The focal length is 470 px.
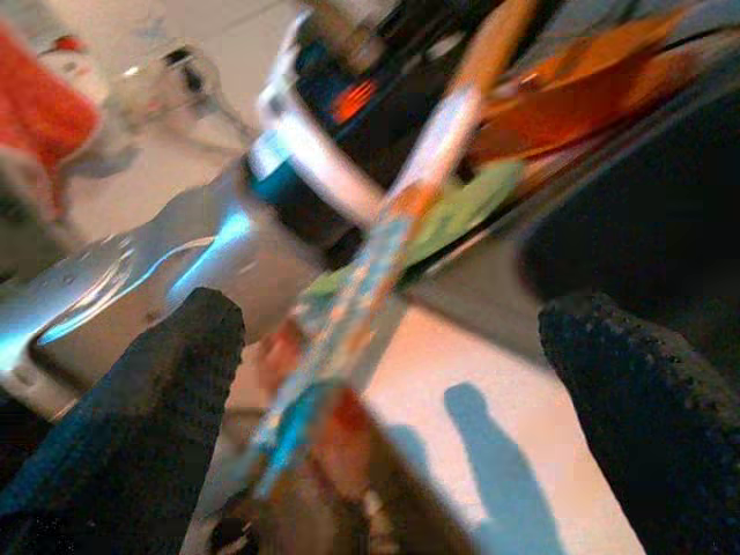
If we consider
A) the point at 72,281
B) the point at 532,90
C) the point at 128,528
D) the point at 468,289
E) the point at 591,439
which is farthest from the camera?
the point at 532,90

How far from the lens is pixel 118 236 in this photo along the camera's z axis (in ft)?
0.606

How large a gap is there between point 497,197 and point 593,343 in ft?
0.993

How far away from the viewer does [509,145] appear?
16.87 inches

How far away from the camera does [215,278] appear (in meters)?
0.160

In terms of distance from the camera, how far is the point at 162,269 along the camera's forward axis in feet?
0.528

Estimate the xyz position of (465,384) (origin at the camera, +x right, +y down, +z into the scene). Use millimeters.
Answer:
(46, 54, 219)

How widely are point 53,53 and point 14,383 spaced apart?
0.707 metres

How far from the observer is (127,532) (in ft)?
0.199

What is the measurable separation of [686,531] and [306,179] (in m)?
0.121

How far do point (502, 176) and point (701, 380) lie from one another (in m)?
0.357

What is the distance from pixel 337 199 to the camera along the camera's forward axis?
0.473ft

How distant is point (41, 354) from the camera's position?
16.1cm

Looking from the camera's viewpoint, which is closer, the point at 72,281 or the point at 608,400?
the point at 608,400

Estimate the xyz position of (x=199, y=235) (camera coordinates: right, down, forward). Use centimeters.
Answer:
(-5.8, -1.2, 16.1)

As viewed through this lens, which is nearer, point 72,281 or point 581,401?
point 581,401

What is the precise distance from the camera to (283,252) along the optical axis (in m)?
0.160
